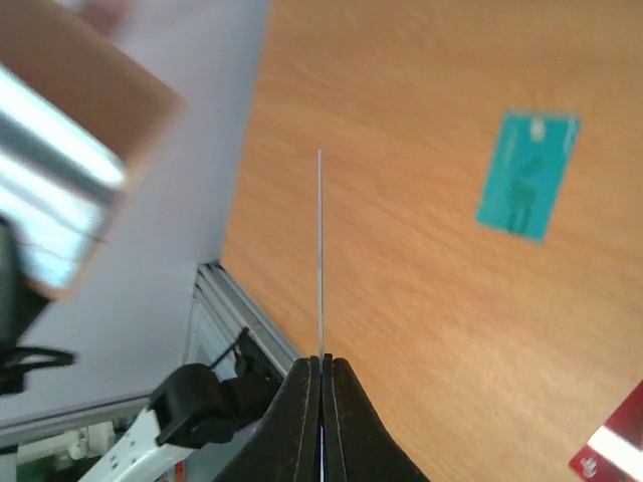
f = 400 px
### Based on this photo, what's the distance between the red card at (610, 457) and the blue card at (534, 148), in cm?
My estimate is 20.2 cm.

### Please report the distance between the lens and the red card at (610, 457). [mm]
Looks like 238 mm.

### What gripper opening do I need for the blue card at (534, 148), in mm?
roughly 51 mm

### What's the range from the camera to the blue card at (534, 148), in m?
Estimated at 0.275 m.

